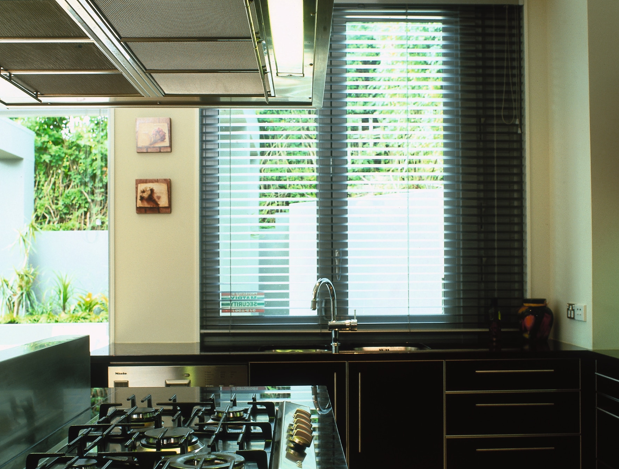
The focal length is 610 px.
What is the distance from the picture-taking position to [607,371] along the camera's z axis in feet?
9.13

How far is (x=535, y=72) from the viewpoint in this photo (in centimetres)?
363

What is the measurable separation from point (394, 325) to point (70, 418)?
7.23ft

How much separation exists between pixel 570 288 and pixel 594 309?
27cm

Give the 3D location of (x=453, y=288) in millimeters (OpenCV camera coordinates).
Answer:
(843, 315, 3560)

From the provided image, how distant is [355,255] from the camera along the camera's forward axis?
3.58 metres

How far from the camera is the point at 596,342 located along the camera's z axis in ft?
9.98

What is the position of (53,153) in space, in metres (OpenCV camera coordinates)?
(-3.28, -1.03, 8.08)

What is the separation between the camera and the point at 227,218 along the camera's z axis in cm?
358

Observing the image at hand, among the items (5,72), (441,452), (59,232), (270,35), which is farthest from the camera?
(59,232)

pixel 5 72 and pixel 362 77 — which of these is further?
pixel 362 77

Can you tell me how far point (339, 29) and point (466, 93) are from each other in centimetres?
83

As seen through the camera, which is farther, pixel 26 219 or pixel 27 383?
pixel 26 219

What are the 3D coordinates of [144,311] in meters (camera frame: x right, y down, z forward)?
(-0.94, 0.44, 3.54)

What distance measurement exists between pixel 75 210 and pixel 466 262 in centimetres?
583

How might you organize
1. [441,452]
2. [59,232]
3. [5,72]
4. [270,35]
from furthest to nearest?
1. [59,232]
2. [441,452]
3. [5,72]
4. [270,35]

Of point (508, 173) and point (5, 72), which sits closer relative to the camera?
point (5, 72)

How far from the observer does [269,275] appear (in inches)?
140

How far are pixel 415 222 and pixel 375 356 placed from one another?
96 centimetres

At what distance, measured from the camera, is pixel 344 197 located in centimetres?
359

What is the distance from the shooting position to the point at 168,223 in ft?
11.7

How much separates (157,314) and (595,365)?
2.35 m

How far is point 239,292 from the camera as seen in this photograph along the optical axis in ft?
11.7
